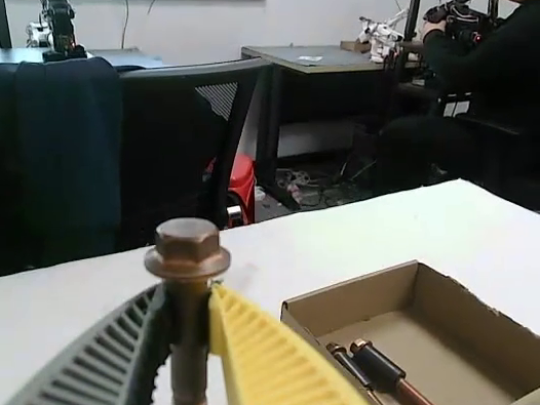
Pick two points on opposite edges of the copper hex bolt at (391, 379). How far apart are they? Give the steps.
Real size ~ 2.1 cm
Opposite edges: (384, 389), (401, 369)
Size in the image = sqrt((401 - 384)**2 + (389 - 369)**2) = 26 px
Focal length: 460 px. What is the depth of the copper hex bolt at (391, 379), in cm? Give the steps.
Distance from the camera = focal length * real size / size in the image = 460 * 2.1 / 26 = 37.2 cm
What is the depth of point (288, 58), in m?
2.100
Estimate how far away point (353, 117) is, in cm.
271.5
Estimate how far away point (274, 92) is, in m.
2.379
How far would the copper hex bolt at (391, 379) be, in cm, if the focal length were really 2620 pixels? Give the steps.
Distance from the camera = focal length * real size / size in the image = 2620 * 2.1 / 26 = 211.6 cm
